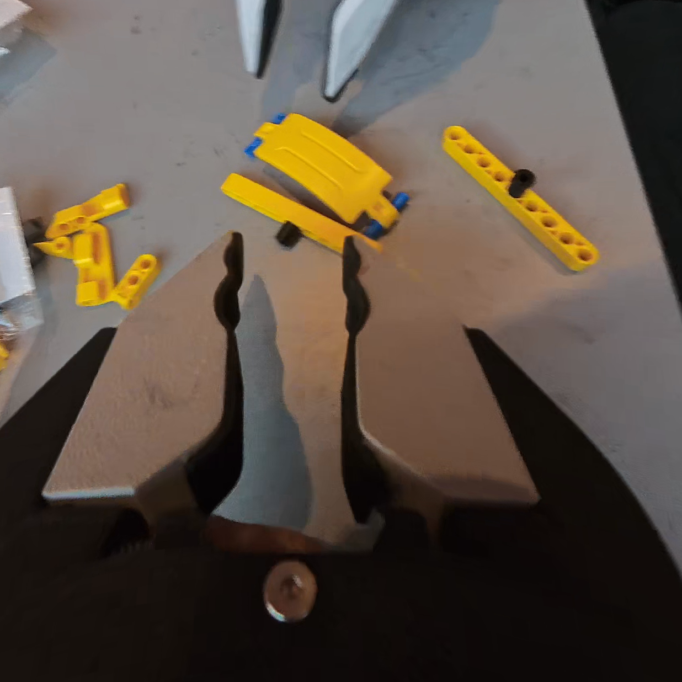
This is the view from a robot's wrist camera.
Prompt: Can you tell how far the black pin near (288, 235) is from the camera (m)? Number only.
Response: 0.167

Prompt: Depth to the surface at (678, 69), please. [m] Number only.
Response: 0.275

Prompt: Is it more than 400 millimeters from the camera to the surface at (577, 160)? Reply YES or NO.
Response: NO

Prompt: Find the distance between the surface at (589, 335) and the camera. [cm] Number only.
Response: 16.2

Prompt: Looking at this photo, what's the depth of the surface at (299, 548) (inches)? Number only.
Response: 6.1

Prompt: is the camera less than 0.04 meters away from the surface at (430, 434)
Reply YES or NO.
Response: NO

